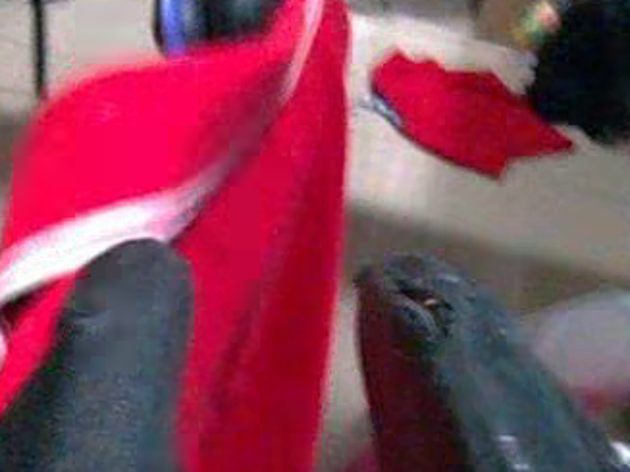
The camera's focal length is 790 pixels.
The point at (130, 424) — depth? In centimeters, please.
About 6.3 centimeters.
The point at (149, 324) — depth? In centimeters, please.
About 7.5 centimeters.
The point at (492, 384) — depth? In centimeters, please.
About 7.1 centimeters.
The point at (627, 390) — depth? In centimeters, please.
About 38.9 centimeters.
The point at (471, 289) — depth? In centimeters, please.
About 8.3 centimeters.
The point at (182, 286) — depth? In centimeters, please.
About 8.7 centimeters.
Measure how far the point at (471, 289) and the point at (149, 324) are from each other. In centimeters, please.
About 3.3 centimeters.
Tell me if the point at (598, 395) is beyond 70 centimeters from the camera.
No.
